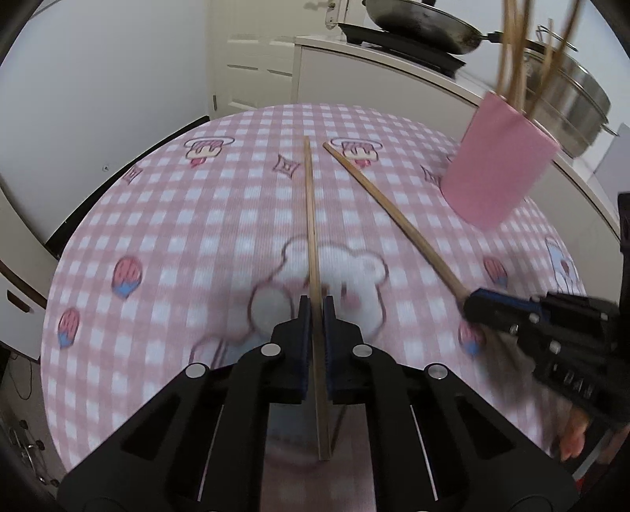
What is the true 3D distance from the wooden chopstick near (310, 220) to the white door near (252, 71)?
127.4 centimeters
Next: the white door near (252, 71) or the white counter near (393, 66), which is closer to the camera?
the white counter
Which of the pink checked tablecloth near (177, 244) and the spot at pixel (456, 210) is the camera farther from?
the spot at pixel (456, 210)
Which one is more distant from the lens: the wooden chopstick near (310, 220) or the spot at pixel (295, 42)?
the spot at pixel (295, 42)
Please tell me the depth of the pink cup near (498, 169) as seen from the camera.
14.2 centimeters
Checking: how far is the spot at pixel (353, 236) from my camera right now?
16.4 centimeters
